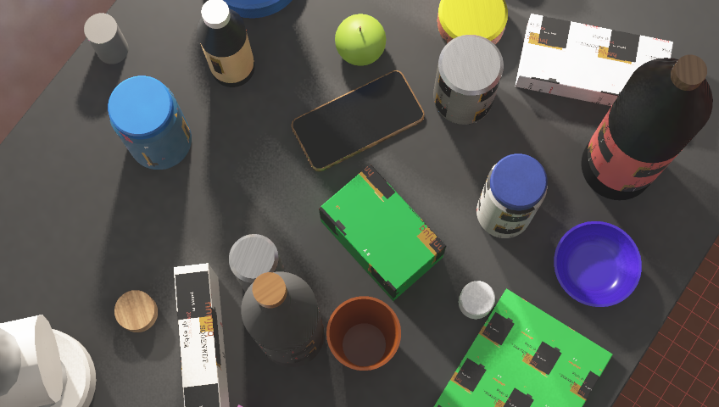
**Question:** please estimate depth for the bottle seen at (648, 126)
No need to be exact.
**Answer:** 1.1 metres from the camera.

**Question:** How far into the scene is the jar seen at (149, 122), counting from the camera? No need to be exact.
**Answer:** The camera is 1.2 metres from the jar seen at (149, 122).

**Question:** From this vantage point, how far off is point (384, 332)? No need to be exact.
**Answer:** Approximately 1.3 metres.

**Question:** From this vantage point, how far off is the cup seen at (364, 333)? No need to be exact.
**Answer:** 1.3 metres.

